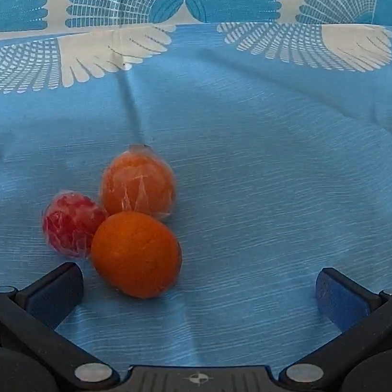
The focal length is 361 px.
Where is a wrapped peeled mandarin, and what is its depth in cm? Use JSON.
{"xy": [139, 189], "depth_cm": 15.5}
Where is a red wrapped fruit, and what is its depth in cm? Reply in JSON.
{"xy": [73, 224], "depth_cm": 14.7}
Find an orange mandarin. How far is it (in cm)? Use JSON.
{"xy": [136, 254], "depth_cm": 12.8}
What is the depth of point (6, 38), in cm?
35.2
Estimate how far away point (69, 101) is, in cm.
25.8
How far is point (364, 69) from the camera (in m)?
0.34
